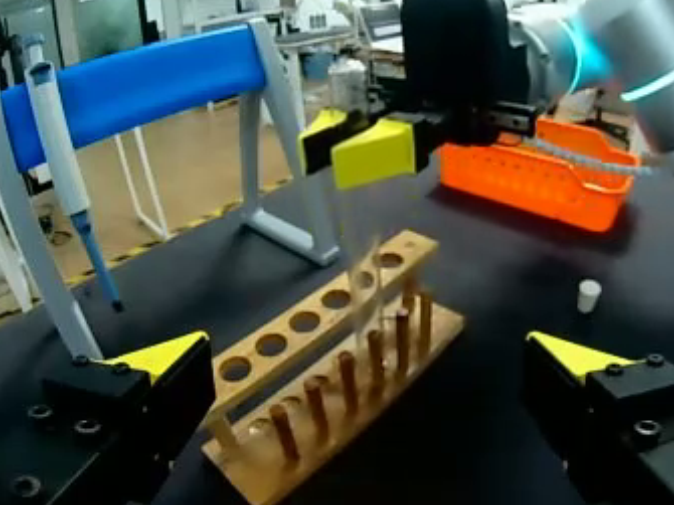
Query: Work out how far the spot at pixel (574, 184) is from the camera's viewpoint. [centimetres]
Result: 45.7 centimetres.
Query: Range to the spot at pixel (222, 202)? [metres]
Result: 2.414 metres.
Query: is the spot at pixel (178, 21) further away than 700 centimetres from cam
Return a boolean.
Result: False
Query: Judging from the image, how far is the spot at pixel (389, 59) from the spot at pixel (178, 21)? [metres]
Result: 3.425 metres.
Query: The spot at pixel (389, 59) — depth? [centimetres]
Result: 192.6 centimetres.
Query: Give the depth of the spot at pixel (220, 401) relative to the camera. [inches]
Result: 9.4 inches.
